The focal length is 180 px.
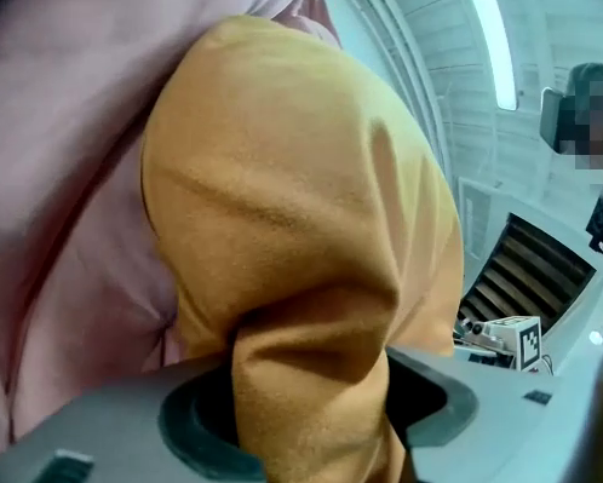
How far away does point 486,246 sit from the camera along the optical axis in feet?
6.96

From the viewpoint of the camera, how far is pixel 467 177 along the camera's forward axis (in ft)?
6.43

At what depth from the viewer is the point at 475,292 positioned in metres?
2.05

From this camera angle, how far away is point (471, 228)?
2.21m

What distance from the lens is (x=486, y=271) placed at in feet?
6.14

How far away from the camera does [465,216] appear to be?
2.18 meters
